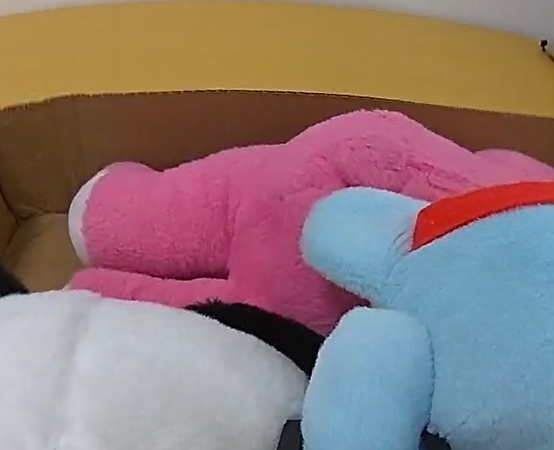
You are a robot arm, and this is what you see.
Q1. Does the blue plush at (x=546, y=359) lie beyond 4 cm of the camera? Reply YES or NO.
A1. YES

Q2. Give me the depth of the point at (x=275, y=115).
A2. 28.0 cm

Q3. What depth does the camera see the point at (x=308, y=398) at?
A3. 10.4 cm

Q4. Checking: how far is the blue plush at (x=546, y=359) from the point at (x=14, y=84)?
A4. 52.8 cm

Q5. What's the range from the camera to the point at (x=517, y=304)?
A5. 10.5 cm

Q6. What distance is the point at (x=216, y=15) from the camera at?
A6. 64.5 cm

